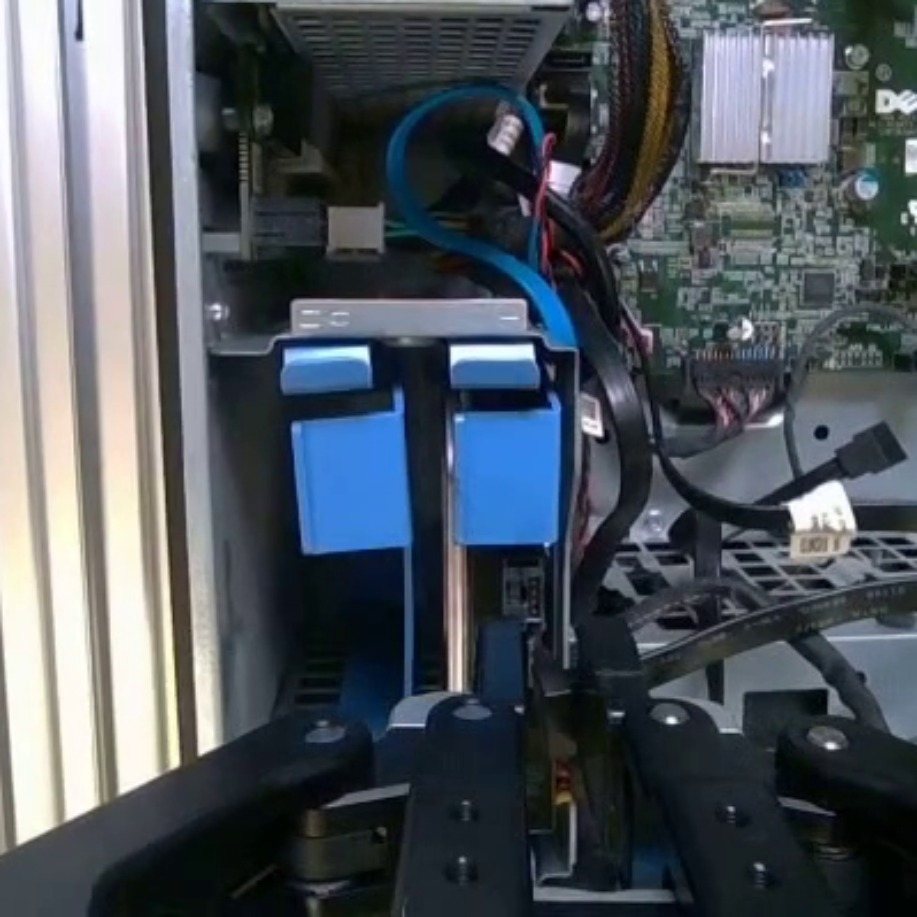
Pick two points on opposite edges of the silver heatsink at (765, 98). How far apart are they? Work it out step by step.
Real size ≈ 4.3 cm
Edge pixels: (765, 28), (765, 164)
Size in pixels = 164 - 28 = 136 px
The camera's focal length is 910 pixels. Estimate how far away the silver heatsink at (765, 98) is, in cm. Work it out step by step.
Depth = focal length · real size / size in pixels = 910 · 4.3 / 136 = 28.8 cm
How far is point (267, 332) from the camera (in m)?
0.182
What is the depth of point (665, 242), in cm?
30.6
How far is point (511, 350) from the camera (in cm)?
17.0
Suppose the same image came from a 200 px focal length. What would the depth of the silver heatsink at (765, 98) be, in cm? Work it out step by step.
Depth = focal length · real size / size in pixels = 200 · 4.3 / 136 = 6.3 cm
